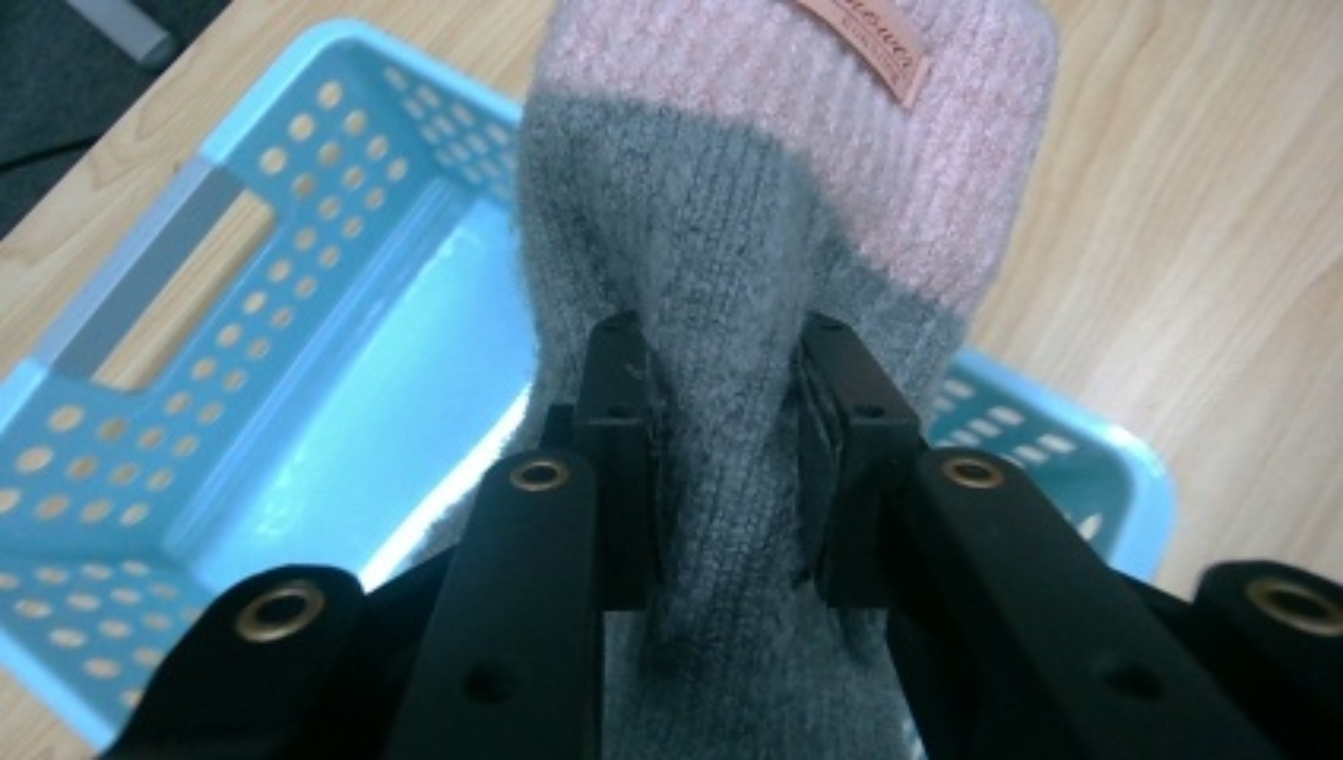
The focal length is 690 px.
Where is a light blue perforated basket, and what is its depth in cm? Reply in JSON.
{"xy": [318, 422], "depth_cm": 28.2}
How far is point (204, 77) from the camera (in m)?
0.330
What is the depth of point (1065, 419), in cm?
17.8
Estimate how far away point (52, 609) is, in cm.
21.2
